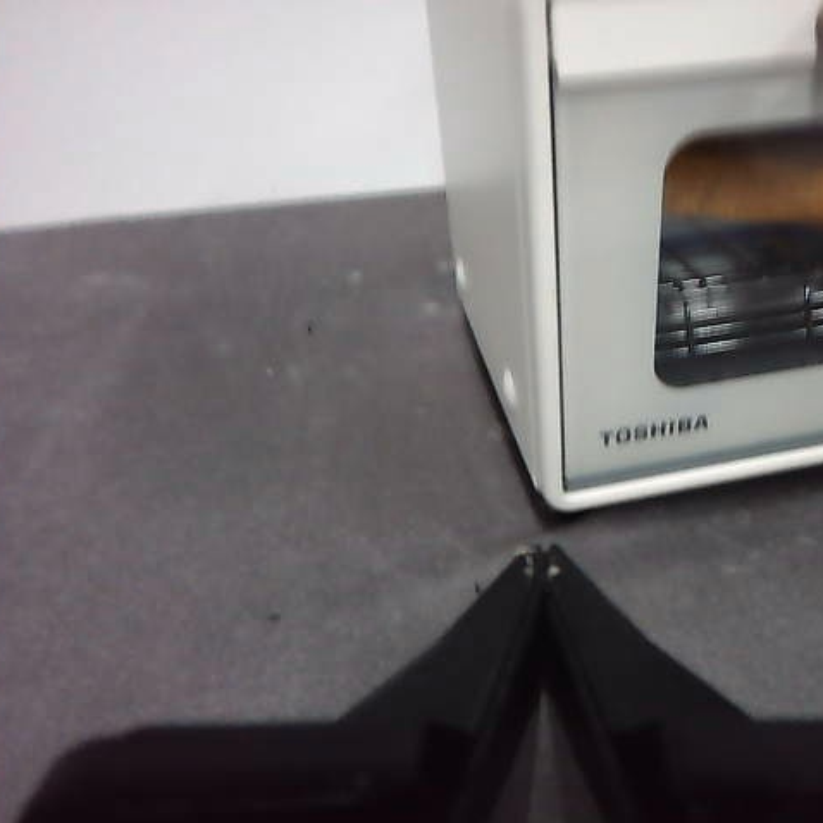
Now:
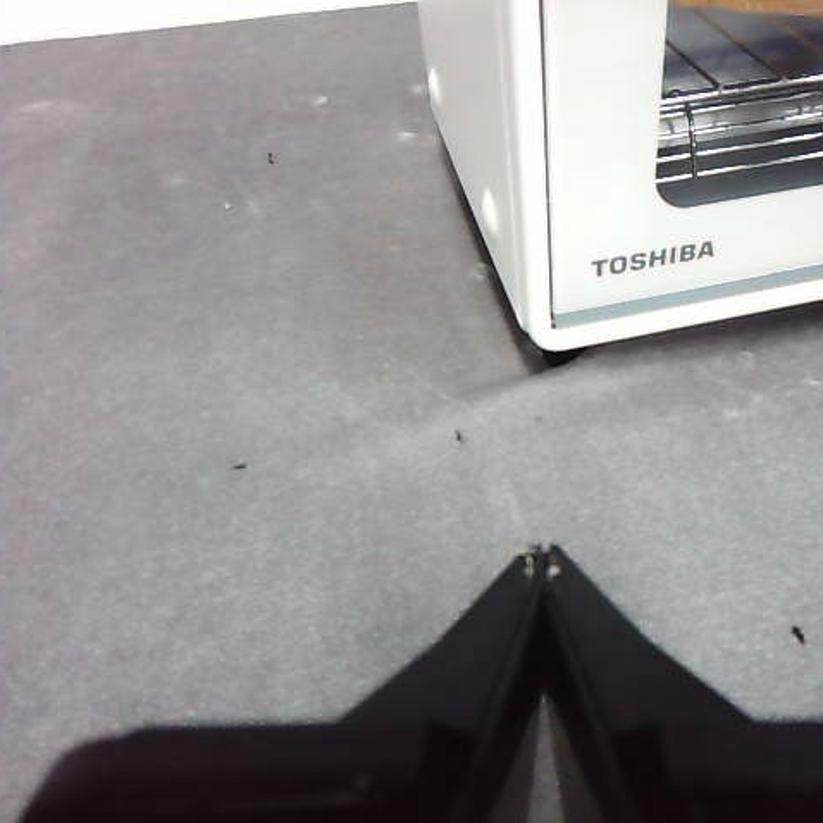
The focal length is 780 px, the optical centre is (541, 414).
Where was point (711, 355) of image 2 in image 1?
[711, 513]
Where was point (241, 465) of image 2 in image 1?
[276, 617]
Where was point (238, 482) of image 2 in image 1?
[272, 634]
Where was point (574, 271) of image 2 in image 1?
[584, 440]
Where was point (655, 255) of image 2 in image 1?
[656, 427]
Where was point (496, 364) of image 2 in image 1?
[512, 520]
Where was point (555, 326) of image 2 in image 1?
[567, 488]
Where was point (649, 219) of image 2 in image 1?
[650, 395]
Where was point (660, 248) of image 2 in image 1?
[660, 421]
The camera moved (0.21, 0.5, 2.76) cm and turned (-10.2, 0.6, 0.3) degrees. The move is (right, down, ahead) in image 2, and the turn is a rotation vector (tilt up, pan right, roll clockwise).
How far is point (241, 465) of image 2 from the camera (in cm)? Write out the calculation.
In image 1: (276, 617)
Lens distortion: small
With the camera's turn undone = (276, 617) rotated by (10.2, -0.6, -0.3) degrees = (276, 476)
Shift in x = 276 - 241 = 35 px
Pixels from centre = 276 - 541 = -265 px
Depth = (focal length × move right - pixels from centre × move ahead) / shift = (780 × 0.21 - (-265) × 2.76) / 35 = (163.8 - (-731.4)) / 35 = 895.2 / 35 = 25.6 cm
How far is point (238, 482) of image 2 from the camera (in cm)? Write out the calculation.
In image 1: (272, 634)
Lens distortion: small
With the camera's turn undone = (272, 634) rotated by (10.2, -0.6, -0.3) degrees = (273, 492)
Shift in x = 273 - 238 = 35 px
Pixels from centre = 273 - 541 = -268 px
Depth = (focal length × move right - pixels from centre × move ahead) / shift = (780 × 0.21 - (-268) × 2.76) / 35 = (163.8 - (-739.68)) / 35 = 903.48 / 35 = 25.8 cm
